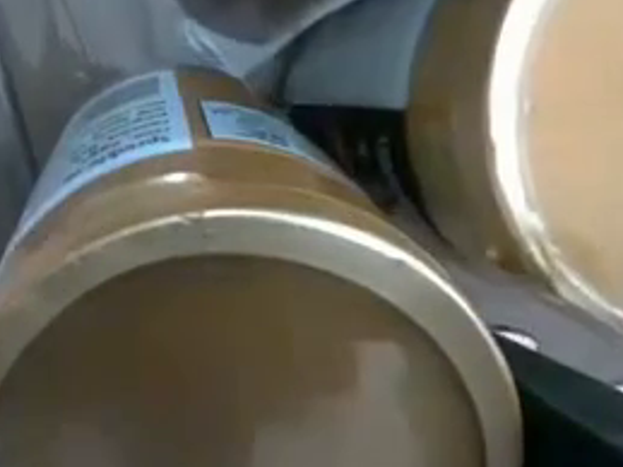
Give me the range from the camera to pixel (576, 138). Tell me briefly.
It's about 0.091 m away.
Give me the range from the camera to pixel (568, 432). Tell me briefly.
It's about 0.083 m away.
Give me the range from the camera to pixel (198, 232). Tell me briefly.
It's about 0.069 m away.
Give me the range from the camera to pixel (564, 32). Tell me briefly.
It's about 0.089 m away.
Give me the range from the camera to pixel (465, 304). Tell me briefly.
It's about 0.076 m away.
